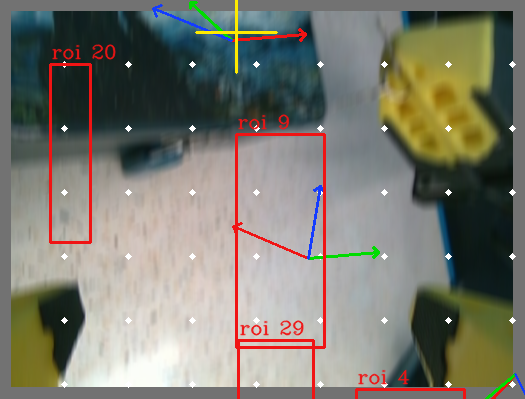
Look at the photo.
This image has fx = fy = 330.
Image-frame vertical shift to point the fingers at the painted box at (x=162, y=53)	up
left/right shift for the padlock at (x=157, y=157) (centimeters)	4 left
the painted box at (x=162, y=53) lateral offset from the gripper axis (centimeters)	3 left
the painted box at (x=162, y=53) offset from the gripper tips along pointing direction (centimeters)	6
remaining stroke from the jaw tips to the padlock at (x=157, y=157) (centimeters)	9
